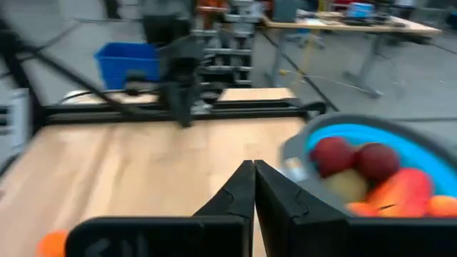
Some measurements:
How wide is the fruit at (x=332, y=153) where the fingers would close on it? 4.6 centimeters
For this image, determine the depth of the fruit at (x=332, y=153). 27.3 centimeters
